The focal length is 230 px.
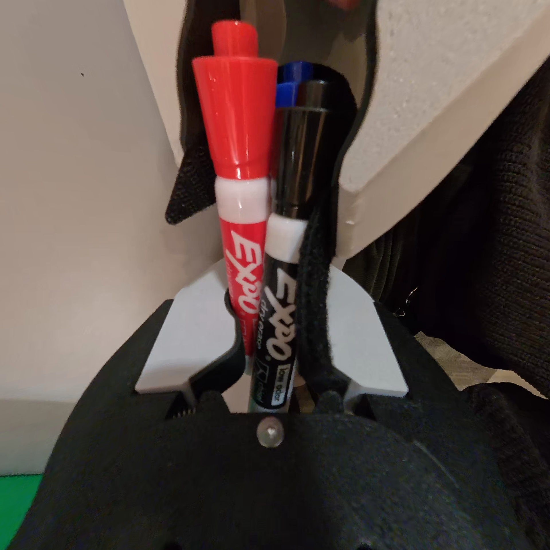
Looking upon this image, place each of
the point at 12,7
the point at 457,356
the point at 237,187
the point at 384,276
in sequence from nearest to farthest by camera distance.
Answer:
the point at 237,187
the point at 12,7
the point at 384,276
the point at 457,356

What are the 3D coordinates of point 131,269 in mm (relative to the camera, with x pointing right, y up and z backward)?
(-89, 3, -144)

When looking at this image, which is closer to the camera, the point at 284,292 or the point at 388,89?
the point at 388,89

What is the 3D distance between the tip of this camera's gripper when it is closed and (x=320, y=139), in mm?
97

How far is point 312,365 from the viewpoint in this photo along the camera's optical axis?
2.59 inches

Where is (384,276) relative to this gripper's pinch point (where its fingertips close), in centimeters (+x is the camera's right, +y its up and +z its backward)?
(12.9, -1.1, -12.4)

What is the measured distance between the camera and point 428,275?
25.0 cm

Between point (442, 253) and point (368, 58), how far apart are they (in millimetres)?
245

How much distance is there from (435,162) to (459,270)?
23.2 cm

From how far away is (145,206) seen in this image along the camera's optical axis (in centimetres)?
13.0

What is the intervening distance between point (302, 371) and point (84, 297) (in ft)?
0.49

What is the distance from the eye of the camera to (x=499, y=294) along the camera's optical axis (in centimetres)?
18.6

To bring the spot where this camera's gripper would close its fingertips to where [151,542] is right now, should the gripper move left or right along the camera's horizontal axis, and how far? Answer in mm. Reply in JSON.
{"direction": "left", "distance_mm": 18}

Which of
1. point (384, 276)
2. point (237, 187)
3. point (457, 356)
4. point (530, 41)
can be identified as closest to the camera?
point (530, 41)

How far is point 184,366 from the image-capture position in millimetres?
68

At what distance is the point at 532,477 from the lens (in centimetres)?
16.1

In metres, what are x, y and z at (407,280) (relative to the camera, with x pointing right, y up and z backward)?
(0.157, -0.006, -0.273)

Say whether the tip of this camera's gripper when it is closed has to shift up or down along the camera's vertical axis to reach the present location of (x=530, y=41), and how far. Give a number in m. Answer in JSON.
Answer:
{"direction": "up", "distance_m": 0.020}

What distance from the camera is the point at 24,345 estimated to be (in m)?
0.15

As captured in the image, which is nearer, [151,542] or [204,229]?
[151,542]

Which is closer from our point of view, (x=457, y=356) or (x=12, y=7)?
(x=12, y=7)

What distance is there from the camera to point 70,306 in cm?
14.4

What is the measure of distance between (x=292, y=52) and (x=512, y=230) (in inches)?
7.67

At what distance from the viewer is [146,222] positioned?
13.4cm

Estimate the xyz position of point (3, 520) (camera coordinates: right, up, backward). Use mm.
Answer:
(-196, -178, -167)

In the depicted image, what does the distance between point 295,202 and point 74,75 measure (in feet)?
0.41

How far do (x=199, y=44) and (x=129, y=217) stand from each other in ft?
0.34
